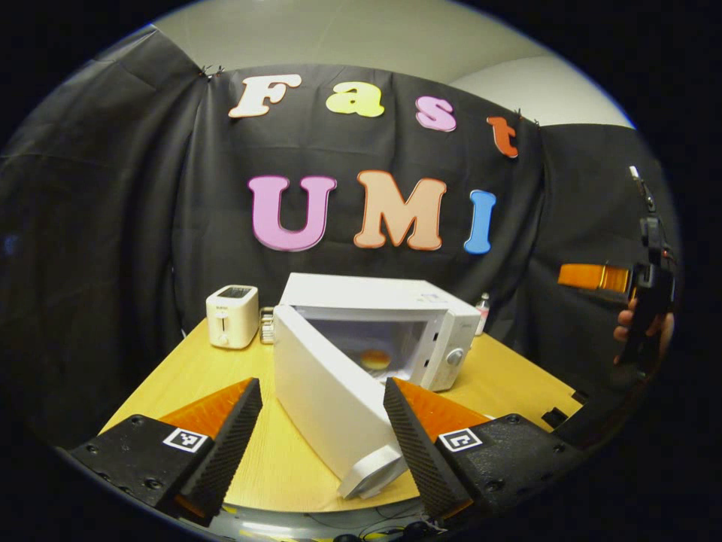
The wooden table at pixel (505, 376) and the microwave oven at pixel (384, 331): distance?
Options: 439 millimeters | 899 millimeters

439 millimeters

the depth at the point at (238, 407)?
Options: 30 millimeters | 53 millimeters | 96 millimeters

96 millimeters

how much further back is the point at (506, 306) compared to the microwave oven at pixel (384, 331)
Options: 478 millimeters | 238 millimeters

478 millimeters

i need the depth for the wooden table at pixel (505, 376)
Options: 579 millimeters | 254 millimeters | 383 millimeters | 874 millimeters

579 millimeters

